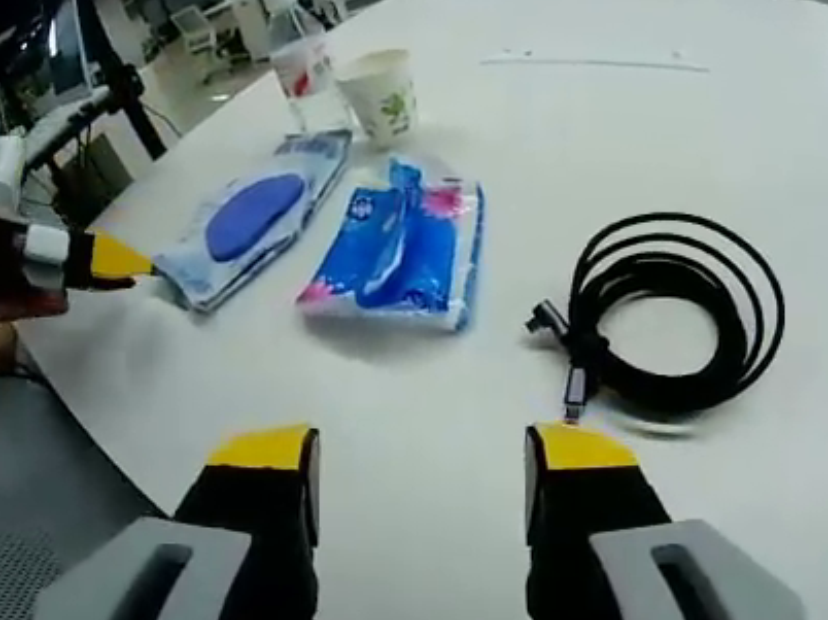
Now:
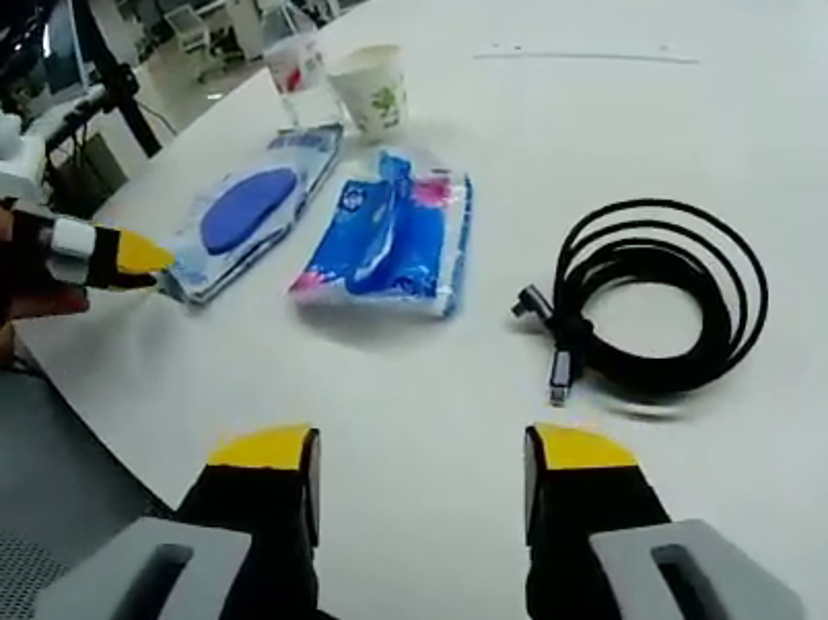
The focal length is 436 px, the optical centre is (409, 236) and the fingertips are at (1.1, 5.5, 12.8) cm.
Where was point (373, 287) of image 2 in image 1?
[384, 300]
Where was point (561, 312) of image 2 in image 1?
[576, 327]
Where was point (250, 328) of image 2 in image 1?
[257, 338]
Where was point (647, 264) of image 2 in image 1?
[663, 278]
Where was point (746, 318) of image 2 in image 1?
[762, 334]
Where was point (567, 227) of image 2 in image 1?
[584, 240]
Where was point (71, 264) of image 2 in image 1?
[45, 270]
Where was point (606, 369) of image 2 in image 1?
[621, 387]
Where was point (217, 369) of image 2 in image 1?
[223, 379]
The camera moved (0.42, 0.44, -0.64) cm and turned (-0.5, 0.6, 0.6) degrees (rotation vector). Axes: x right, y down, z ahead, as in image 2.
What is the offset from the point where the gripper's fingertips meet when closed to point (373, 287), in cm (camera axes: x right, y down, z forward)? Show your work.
Same point in image 1: (384, 300)
Lens distortion: small
Corrected for the turn = (384, 300) rotated by (0.5, -0.6, -0.6) degrees = (380, 296)
Disparity in y = 296 - 287 = 9 px, too small to triangulate
Estimated depth ≈ 24.9 cm
Right of the camera = (x - centre x) * depth / focal length = (373 - 409) * 24.9 / 436 = -2.1 cm
Down from the camera = (y - centre y) * depth / focal length = (287 - 236) * 24.9 / 436 = 2.9 cm
Offset = (right, down, depth) - fingertips = (-2.1, 2.9, 24.9) - (1.1, 5.5, 12.8) = (-3.2, -2.6, 12.1) cm
If I closed now, would that point be between the fingertips? no
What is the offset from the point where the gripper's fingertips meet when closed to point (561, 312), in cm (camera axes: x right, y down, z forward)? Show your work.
Same point in image 1: (576, 327)
Lens distortion: too large to triangulate
Estimated depth ≈ 20.6 cm
Right of the camera ≈ 7.6 cm
Down from the camera ≈ 3.8 cm
Offset = (right, down, depth) - fingertips = (7.6, 3.8, 20.6) - (1.1, 5.5, 12.8) = (6.5, -1.7, 7.8) cm
If I closed now, would that point be between the fingertips? no
